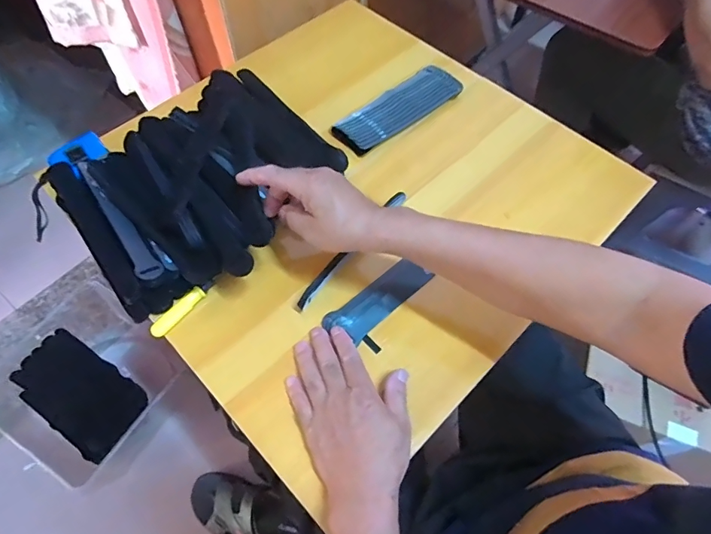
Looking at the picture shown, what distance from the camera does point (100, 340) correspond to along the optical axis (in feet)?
3.197

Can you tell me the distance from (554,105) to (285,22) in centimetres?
60.1

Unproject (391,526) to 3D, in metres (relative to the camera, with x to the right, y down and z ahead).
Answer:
(0.030, 0.215, 0.354)

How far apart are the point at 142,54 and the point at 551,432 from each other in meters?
0.886

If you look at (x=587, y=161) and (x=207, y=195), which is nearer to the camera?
(x=207, y=195)

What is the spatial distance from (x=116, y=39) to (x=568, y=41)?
836 mm

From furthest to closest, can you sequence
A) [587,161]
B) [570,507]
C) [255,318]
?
[587,161] > [255,318] > [570,507]

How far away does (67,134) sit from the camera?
1314 millimetres

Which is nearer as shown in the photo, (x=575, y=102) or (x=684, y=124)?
(x=684, y=124)

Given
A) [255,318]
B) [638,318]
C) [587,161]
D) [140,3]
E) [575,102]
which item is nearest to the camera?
[638,318]

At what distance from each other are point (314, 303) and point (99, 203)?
0.886ft

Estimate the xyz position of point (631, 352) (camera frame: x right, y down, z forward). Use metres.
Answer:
(0.215, 0.067, 0.338)

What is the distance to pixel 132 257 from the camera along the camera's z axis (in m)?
0.459

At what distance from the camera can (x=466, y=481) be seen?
521 millimetres

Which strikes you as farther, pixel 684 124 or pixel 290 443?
pixel 684 124

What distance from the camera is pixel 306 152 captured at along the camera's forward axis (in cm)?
52.7

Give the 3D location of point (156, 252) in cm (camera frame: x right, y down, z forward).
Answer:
(-21.7, -1.5, 47.1)

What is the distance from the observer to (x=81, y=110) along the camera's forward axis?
136.4cm

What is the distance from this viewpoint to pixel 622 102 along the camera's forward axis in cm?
84.8

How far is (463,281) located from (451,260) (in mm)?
25

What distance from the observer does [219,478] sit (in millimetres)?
827

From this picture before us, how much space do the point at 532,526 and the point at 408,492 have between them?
0.179 metres

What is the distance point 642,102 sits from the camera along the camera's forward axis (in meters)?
0.808
